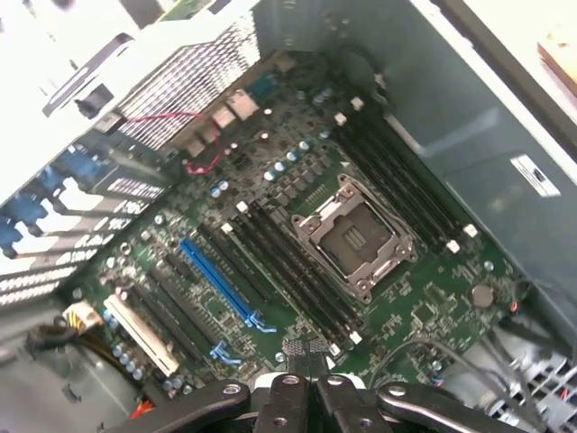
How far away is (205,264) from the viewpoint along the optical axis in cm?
31.4

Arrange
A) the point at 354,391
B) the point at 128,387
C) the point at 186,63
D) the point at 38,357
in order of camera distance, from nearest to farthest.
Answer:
the point at 354,391 < the point at 186,63 < the point at 38,357 < the point at 128,387

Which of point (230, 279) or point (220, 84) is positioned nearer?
point (220, 84)

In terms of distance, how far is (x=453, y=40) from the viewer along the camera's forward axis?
17.5cm

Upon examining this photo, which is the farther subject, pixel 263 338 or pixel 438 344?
pixel 263 338

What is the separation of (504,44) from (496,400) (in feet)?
0.917

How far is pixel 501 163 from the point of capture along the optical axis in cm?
23.0

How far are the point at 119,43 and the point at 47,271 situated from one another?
0.183 metres

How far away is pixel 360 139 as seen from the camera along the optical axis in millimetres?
323

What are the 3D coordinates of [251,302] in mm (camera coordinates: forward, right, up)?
(323, -33, -74)

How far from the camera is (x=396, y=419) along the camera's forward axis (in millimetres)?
87

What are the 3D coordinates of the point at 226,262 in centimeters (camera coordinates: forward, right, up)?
(31.5, -5.4, -3.7)

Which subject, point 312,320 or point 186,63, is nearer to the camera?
point 186,63

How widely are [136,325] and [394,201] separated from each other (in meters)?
0.253

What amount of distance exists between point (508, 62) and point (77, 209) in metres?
0.260

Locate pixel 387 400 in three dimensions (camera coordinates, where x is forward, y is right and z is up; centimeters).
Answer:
(8.9, 2.5, -4.5)

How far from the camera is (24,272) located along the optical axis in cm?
24.4

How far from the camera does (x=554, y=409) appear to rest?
0.292m

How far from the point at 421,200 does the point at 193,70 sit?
0.714 ft

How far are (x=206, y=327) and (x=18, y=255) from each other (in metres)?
0.159

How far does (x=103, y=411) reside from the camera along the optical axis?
275 millimetres

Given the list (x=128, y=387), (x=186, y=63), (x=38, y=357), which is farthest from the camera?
(x=128, y=387)

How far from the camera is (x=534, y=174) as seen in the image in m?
0.212
